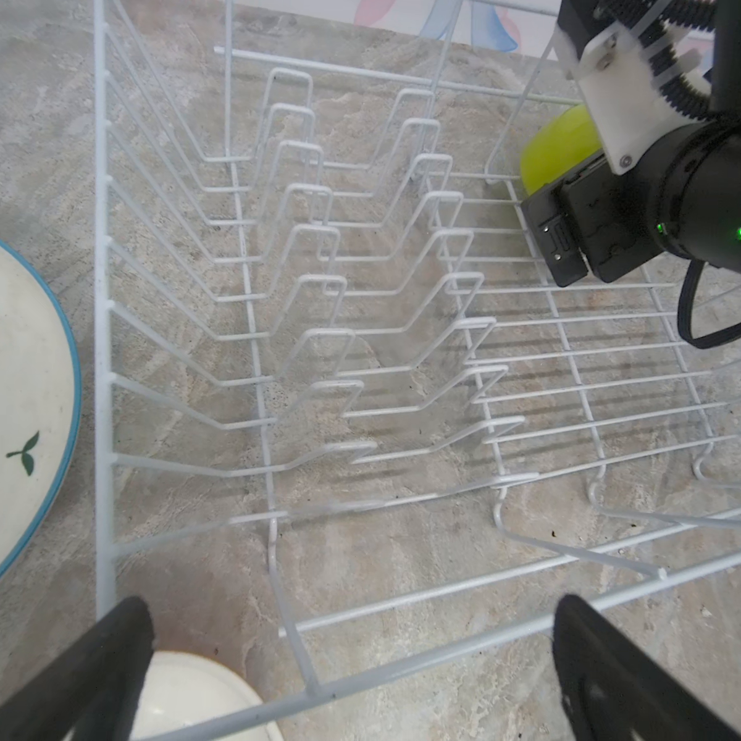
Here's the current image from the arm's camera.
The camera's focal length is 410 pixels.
### Tell me how far into the scene the dish rack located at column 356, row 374 sits, measured from the camera. In centimeters, please. Digits only.
28.5

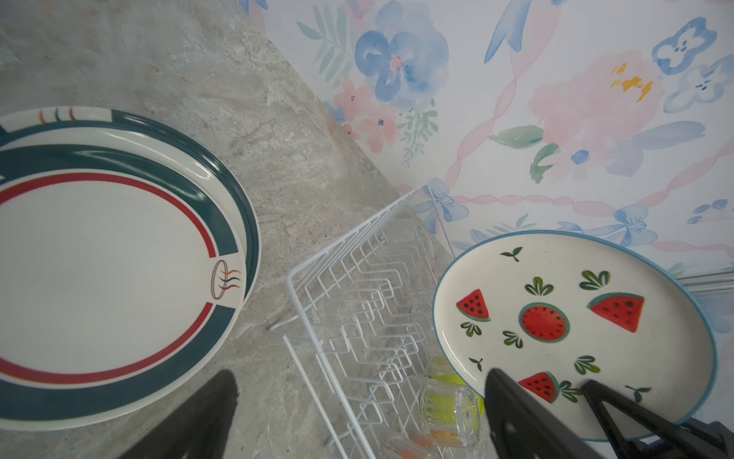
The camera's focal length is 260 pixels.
### Tell me how far into the scene the round white teal-rimmed plate located at column 131, row 231 sits, measured from the camera. In centimeters, please. Digits only.
20.6

